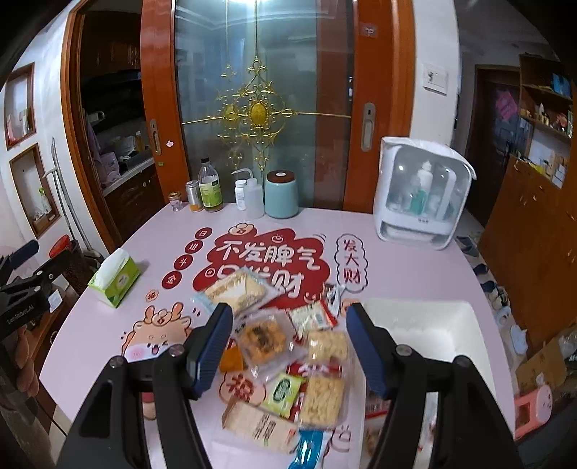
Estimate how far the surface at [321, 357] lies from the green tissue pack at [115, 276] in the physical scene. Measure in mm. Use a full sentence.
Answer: The real-world distance between the green tissue pack at [115, 276] and the surface at [321, 357] is approximately 505 mm.
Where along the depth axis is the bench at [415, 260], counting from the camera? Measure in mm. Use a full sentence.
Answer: The bench at [415, 260] lies at roughly 556 mm from the camera.
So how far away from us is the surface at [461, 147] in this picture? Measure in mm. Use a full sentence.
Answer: The range from the camera to the surface at [461, 147] is 2136 mm.
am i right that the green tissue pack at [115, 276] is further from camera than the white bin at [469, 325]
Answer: yep
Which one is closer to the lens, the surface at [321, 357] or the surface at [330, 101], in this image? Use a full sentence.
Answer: Checking the surface at [321, 357] against the surface at [330, 101], the one with less depth is the surface at [321, 357].
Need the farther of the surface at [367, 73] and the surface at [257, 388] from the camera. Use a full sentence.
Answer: Out of the surface at [367, 73] and the surface at [257, 388], the one further from the camera is the surface at [367, 73].
